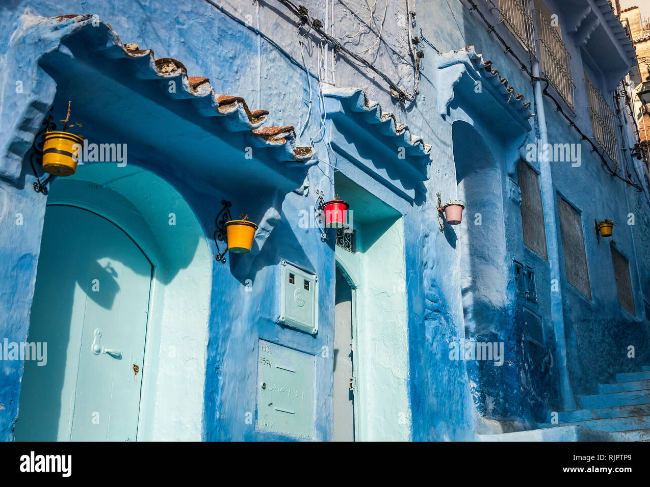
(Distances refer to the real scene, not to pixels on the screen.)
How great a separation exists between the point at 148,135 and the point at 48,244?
2.86 ft

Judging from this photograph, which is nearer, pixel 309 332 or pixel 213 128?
pixel 213 128

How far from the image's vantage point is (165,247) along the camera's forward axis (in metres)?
4.77

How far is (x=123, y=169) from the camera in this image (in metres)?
4.25

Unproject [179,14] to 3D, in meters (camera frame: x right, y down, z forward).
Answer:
(-1.01, -1.60, 4.83)

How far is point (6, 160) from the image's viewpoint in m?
3.36

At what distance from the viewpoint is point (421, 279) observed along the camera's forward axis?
22.5 ft

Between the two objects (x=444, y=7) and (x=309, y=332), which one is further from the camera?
(x=444, y=7)

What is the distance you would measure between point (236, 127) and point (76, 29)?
112cm

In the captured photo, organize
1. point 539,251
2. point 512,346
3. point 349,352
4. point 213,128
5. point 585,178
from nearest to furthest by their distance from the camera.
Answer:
point 213,128, point 349,352, point 512,346, point 539,251, point 585,178

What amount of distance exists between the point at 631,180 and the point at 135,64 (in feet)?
44.3

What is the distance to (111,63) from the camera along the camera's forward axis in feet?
11.8

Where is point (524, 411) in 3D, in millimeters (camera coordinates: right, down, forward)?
(2351, 1982, 8161)

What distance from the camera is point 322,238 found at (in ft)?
18.9

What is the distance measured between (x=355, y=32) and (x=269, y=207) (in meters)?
2.83

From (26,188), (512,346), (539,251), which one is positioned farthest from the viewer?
(539,251)

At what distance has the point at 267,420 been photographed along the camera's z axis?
475 centimetres

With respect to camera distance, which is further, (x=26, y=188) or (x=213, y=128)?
(x=213, y=128)

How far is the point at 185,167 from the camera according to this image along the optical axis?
15.0 ft

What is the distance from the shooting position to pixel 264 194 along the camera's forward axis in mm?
4836

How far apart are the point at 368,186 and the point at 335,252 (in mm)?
692

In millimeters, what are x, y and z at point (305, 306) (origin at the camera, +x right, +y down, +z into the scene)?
(-154, 491, 5352)

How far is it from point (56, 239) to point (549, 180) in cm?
810
